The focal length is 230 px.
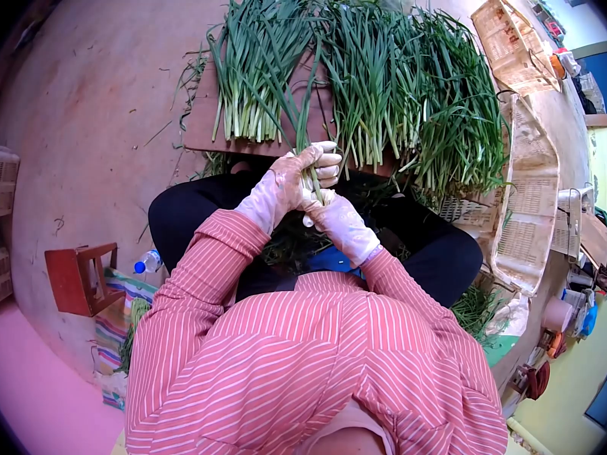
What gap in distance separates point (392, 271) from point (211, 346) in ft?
0.870

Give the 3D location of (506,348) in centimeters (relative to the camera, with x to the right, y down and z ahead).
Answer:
(126.6, 75.6, 88.4)

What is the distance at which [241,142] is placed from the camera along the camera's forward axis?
15.84 inches

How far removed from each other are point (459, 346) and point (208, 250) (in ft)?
1.158

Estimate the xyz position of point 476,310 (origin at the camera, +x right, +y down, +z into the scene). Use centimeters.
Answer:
(89.1, 42.5, 89.7)

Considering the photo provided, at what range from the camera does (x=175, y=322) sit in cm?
20.4

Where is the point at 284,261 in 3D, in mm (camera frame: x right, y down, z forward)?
(-58, 106, 716)

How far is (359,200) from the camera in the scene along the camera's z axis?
29.58 inches

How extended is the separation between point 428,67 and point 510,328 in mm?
1616

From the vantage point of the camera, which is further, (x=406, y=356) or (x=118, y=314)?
(x=118, y=314)

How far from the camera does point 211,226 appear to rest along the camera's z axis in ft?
0.999

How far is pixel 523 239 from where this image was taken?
706mm

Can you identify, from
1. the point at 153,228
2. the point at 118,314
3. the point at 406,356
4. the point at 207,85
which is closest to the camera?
the point at 406,356

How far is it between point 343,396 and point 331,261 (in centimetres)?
45.6

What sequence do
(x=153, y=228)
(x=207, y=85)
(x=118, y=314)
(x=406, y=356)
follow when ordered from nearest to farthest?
(x=406, y=356), (x=153, y=228), (x=207, y=85), (x=118, y=314)

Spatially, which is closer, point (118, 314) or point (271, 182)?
point (271, 182)

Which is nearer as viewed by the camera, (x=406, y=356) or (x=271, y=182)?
(x=406, y=356)

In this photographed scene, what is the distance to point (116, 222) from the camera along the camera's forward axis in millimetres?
725

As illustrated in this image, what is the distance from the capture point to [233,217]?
1.023 ft

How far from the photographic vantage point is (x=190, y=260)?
28.4 centimetres

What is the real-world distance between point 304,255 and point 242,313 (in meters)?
0.482

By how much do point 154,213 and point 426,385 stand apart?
0.414m

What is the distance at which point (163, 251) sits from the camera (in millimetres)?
321
